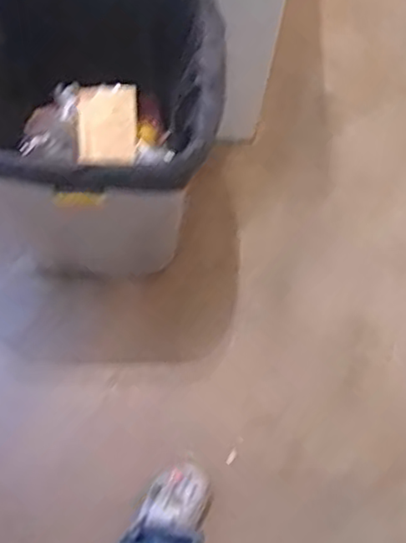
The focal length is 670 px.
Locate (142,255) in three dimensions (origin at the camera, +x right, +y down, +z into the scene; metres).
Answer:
(-0.121, -0.033, 1.344)

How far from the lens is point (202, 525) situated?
118.6 cm

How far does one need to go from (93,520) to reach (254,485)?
0.286 meters

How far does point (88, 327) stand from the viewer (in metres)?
1.324

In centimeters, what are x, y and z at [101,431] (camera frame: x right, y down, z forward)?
(-18.7, 29.2, 127.4)

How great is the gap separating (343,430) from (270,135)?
2.129ft

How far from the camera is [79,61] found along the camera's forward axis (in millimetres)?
1144

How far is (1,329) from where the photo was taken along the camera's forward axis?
1326mm

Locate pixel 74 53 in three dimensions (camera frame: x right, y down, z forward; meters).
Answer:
(-0.221, -0.374, 1.128)

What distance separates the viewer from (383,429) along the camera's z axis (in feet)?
4.224

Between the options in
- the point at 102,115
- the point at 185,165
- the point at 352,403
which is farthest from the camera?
the point at 352,403

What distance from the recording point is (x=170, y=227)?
52.78 inches

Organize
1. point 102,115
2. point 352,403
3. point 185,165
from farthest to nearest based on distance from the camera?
1. point 352,403
2. point 102,115
3. point 185,165

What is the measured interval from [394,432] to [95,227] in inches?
27.11

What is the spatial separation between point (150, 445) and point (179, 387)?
11.7 centimetres

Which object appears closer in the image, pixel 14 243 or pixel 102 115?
pixel 102 115

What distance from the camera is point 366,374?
4.324 ft

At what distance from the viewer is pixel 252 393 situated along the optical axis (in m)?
1.312

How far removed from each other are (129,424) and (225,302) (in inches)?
11.86

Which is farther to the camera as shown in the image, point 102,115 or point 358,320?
point 358,320

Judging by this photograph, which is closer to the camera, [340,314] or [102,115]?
[102,115]

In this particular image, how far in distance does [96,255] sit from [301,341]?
44.0 cm

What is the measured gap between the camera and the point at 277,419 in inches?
50.99
